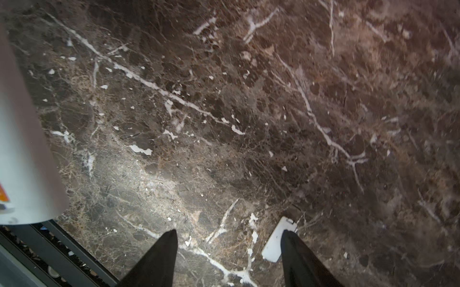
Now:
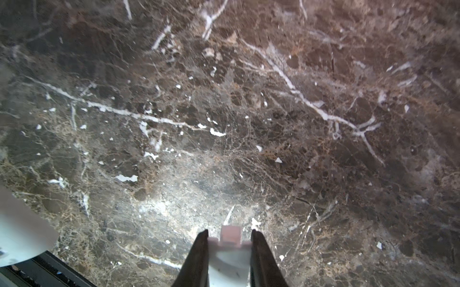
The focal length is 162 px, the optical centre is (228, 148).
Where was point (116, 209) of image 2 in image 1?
[122, 177]
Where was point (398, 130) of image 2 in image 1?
[378, 168]
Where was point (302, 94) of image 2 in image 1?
[315, 118]
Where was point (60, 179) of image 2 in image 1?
[65, 132]
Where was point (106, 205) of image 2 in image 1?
[112, 171]
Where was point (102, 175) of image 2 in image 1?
[115, 140]
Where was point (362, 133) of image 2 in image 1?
[353, 163]
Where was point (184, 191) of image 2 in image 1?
[195, 176]
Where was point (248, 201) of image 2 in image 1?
[252, 197]
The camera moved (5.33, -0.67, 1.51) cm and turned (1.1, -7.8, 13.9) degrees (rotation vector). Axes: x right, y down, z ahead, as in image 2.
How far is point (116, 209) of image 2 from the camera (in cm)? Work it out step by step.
In image 1: (122, 177)
Lens distortion: small
Corrected for the turn = (122, 177) rotated by (-1.1, 7.8, -13.9) degrees = (160, 199)
Parallax in x = 160 − 116 = 44 px
Pixels from centre = 160 − 228 = -68 px
Depth = (focal length × move right − pixels from centre × move ahead) / parallax = (162 × 5.33 − (-68) × 1.51) / 44 = (863.46 − (-102.68)) / 44 = 966.14 / 44 = 22.0 cm
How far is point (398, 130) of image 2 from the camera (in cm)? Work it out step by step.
In image 1: (378, 168)
Lens distortion: small
Corrected for the turn = (378, 168) rotated by (-1.1, 7.8, -13.9) degrees = (426, 129)
Parallax in x = 426 − 398 = 28 px
Pixels from centre = 426 − 228 = 198 px
Depth = (focal length × move right − pixels from centre × move ahead) / parallax = (162 × 5.33 − 198 × 1.51) / 28 = (863.46 − 298.98) / 28 = 564.48 / 28 = 20.2 cm
